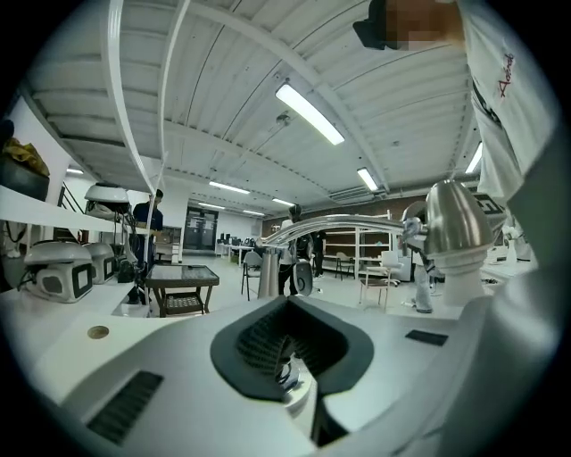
Quick one: depth of the spot at pixel x=242, y=134? Tell me briefly.

Depth: 2.12 metres.

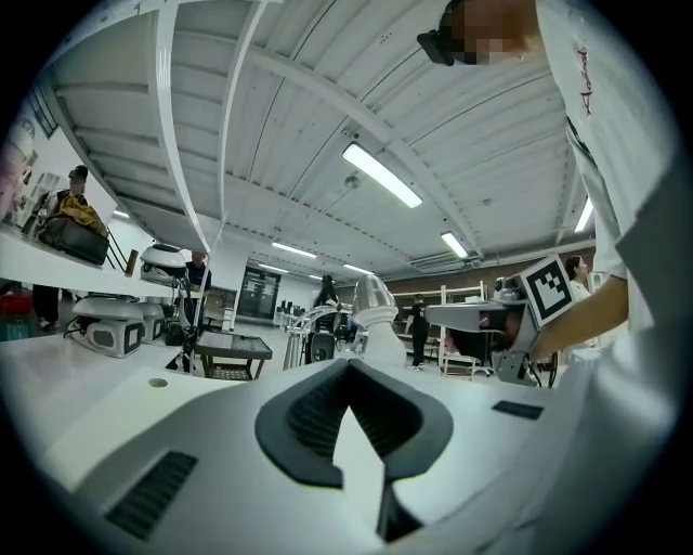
Quick one: depth of the spot at pixel x=443, y=293? Tell me briefly.

Depth: 3.82 metres.

